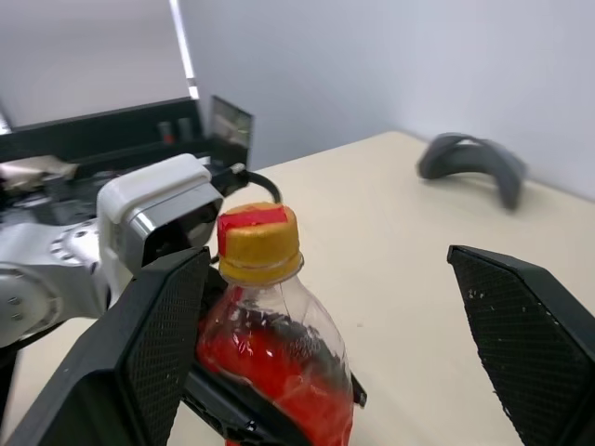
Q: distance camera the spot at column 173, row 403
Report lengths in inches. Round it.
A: It's roughly 3in from the lens.
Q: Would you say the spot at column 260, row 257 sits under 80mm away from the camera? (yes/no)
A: no
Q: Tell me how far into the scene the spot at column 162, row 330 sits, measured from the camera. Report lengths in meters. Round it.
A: Depth: 0.07m.
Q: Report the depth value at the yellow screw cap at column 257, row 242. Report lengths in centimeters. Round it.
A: The camera is 11cm from the yellow screw cap at column 257, row 242.
